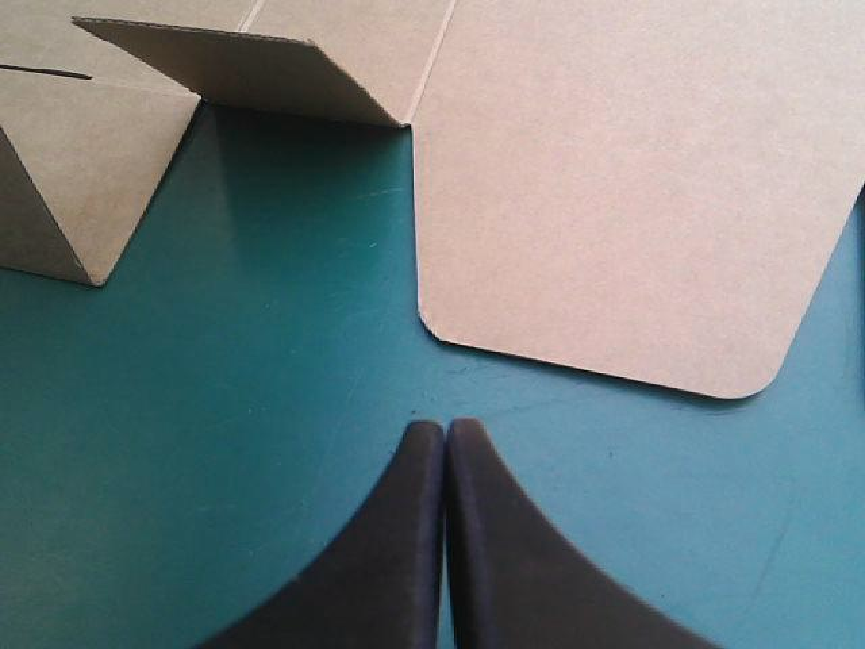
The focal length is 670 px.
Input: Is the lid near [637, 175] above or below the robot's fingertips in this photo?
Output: Above
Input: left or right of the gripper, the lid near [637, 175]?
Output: Right
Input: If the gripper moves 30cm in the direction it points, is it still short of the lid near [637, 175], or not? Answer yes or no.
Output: No
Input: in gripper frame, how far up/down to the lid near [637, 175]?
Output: Up 2.3cm
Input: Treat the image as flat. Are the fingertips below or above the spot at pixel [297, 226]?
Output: Below
